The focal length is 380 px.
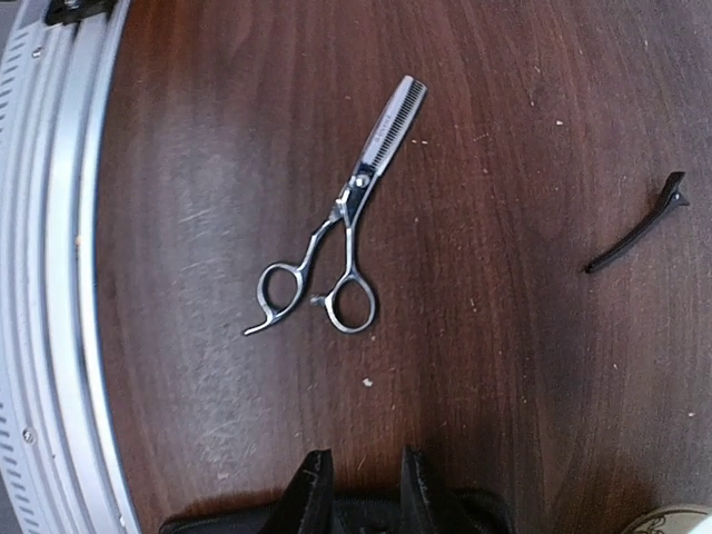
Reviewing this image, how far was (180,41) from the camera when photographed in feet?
0.639

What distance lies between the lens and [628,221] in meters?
0.206

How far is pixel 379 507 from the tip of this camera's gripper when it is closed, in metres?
0.102

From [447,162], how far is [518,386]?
0.133 metres

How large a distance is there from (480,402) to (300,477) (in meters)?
0.146

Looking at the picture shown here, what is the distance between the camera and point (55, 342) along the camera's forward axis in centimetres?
17.9

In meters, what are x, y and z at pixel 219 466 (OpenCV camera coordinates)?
(-0.080, 0.114, 0.183)

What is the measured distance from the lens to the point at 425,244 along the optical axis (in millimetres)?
197

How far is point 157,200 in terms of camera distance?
0.619 feet

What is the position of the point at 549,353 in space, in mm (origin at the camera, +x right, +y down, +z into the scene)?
(109, 52, 198)

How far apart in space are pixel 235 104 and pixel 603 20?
28.9 cm

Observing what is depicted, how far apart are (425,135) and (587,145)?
0.112m

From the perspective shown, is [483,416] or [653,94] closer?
[483,416]

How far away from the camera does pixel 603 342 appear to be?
0.659 feet

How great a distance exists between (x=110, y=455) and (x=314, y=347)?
15.3 cm

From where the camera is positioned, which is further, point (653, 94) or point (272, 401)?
point (653, 94)

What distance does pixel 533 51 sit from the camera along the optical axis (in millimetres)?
209

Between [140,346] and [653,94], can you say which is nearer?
[140,346]

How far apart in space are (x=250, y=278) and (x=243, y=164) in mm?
62

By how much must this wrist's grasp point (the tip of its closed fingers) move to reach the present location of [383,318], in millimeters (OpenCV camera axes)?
(10, -27, 101)

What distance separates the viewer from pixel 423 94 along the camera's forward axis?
0.651 feet

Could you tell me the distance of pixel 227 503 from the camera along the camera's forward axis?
181mm

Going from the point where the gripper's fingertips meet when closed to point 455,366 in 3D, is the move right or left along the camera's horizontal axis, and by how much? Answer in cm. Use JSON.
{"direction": "right", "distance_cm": 4.9}

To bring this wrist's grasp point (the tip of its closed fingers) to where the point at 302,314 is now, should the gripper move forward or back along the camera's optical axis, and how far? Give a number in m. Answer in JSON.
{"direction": "forward", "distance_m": 0.098}

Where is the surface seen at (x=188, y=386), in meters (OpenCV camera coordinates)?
(-0.094, 0.067, 0.184)
